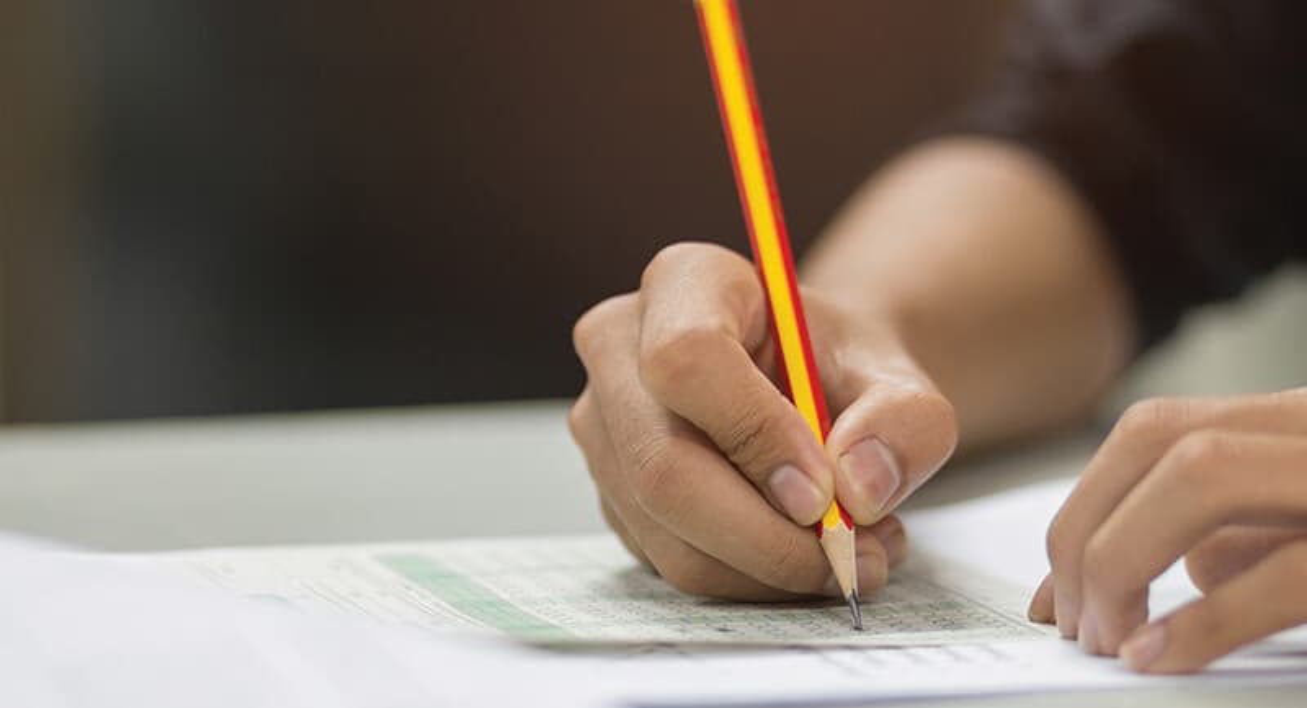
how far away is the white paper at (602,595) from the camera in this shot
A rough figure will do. 53 cm
